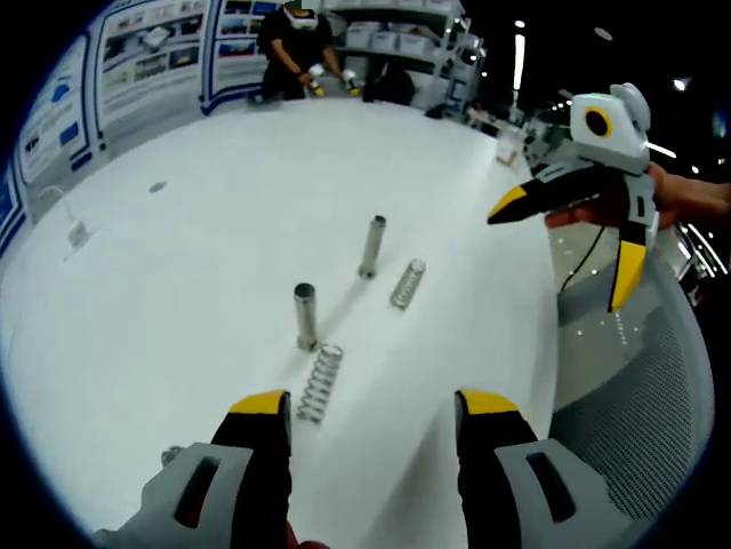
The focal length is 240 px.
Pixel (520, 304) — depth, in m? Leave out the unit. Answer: 0.226
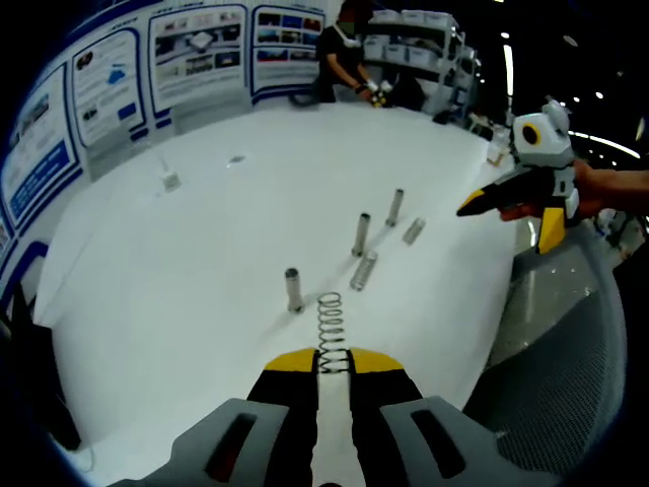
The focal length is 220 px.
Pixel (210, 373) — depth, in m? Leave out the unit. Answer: 0.154
